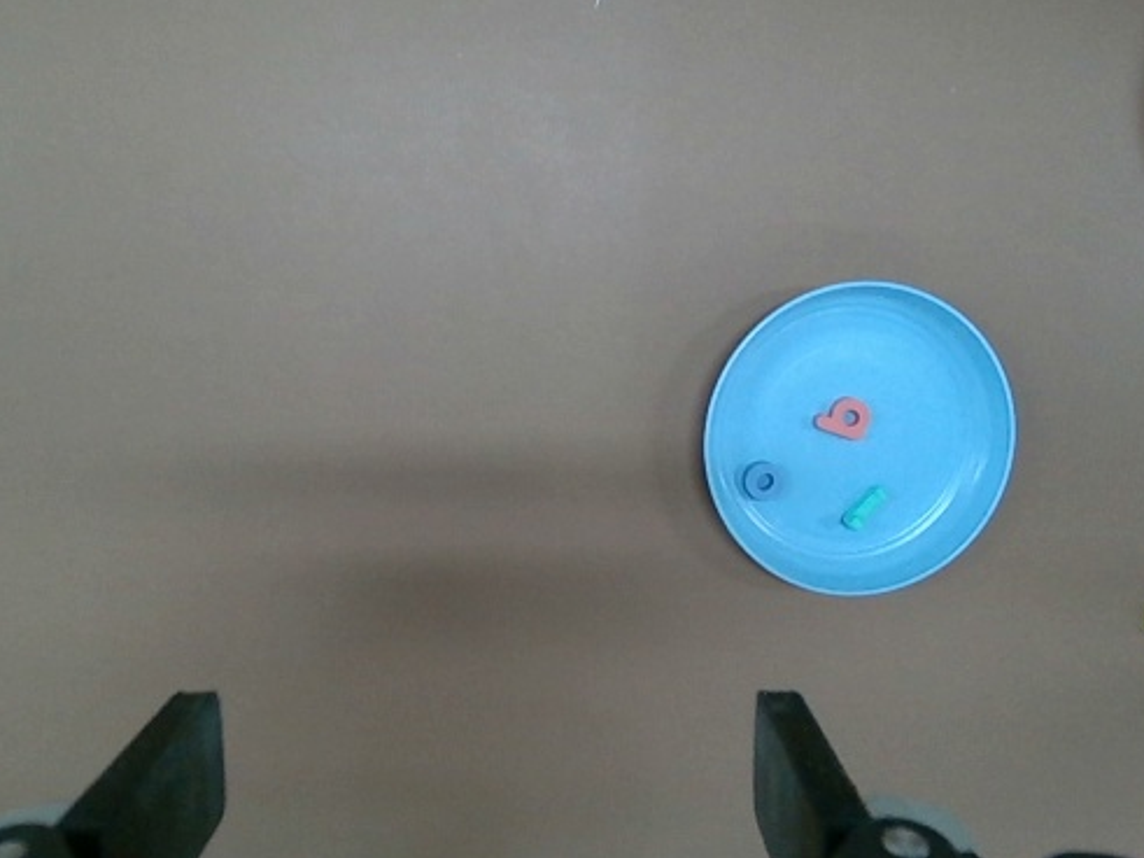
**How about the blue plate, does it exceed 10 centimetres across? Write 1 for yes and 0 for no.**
1

